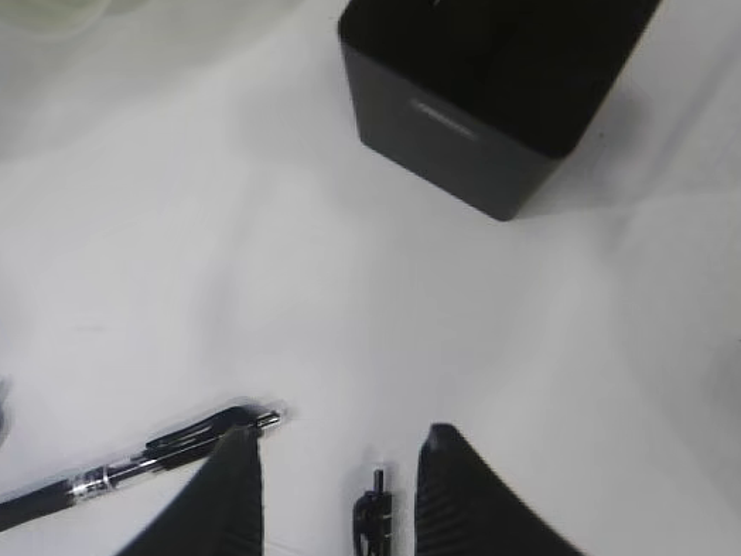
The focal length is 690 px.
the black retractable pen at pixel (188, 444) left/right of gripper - Left.
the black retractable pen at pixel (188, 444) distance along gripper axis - 14.0 centimeters.
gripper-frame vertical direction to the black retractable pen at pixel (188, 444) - Down.
